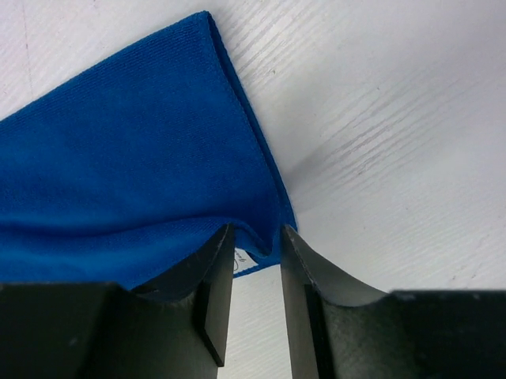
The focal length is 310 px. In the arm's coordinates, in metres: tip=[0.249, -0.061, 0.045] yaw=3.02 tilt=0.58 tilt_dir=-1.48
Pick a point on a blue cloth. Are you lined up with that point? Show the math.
Blue cloth: pixel (127, 165)
Where the gripper would land: (265, 205)
Offset right in the image: about -0.082 m
Offset up in the image: about 0.022 m
Image right, in the arm's axes = (cos(yaw), sin(yaw)) = (cos(3.02), sin(3.02)) = (-0.993, 0.121)
Image up, in the arm's axes = (-sin(yaw), cos(yaw)) = (-0.121, -0.993)
Move = offset right * image right + offset up * image up = -0.082 * (-0.993, 0.121) + 0.022 * (-0.121, -0.993) = (0.079, -0.032) m
Goal = tip + move = (0.249, -0.061) + (0.079, -0.032) = (0.328, -0.093) m
Distance to move = sqrt(0.079^2 + (-0.032)^2) = 0.085 m
Lined up (within 0.02 m)? 0.085 >= 0.02, so no
